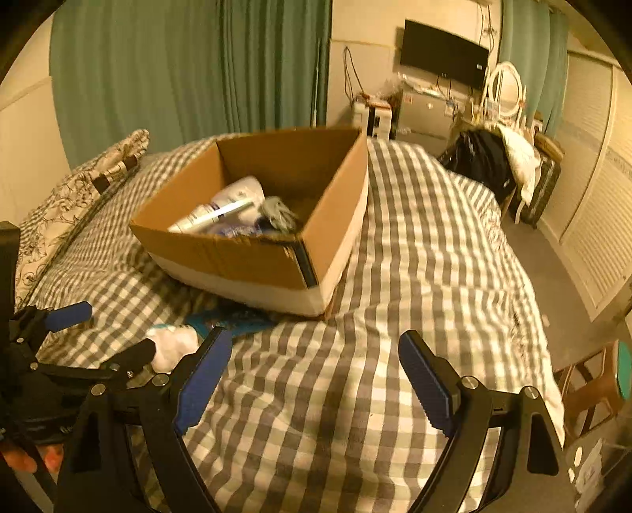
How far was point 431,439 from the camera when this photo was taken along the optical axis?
0.11 m

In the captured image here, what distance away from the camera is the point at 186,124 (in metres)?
1.31

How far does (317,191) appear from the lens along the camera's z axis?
12.69 inches

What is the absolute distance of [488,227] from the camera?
42.0cm

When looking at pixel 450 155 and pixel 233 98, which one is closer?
pixel 450 155

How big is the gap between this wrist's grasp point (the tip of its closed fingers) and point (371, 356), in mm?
54

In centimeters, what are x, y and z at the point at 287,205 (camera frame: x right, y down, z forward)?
(-4.0, -8.4, 33.5)

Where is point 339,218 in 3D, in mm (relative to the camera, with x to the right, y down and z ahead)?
(19, -37, 189)

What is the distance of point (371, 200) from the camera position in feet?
1.01

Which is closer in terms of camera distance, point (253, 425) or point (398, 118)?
point (253, 425)

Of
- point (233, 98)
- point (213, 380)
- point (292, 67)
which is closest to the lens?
point (213, 380)

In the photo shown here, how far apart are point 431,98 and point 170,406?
6.201ft

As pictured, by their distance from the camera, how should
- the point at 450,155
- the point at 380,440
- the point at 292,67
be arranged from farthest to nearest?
the point at 292,67, the point at 450,155, the point at 380,440

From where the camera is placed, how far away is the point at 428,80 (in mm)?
1381

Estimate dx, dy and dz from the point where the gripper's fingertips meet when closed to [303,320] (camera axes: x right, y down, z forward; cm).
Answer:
(-1.2, 1.3, 8.3)

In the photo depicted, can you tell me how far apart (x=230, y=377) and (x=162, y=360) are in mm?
65

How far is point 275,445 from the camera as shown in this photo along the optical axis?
0.11 m

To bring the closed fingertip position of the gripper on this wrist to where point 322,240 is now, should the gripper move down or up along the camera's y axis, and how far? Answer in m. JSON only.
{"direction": "up", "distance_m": 0.053}

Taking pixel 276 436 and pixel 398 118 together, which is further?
pixel 398 118

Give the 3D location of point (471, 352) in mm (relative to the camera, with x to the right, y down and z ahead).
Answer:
(112, 64, 142)

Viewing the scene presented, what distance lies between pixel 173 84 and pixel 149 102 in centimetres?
26.3

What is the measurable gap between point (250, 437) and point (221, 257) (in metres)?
0.12

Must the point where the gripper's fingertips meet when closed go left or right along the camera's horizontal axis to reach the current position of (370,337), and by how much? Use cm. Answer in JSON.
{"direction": "right", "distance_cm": 4.0}

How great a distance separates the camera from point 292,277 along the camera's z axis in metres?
0.16

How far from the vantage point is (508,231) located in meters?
1.54

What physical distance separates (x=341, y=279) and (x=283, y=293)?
0.08 meters

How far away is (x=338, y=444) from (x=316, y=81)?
2240 mm
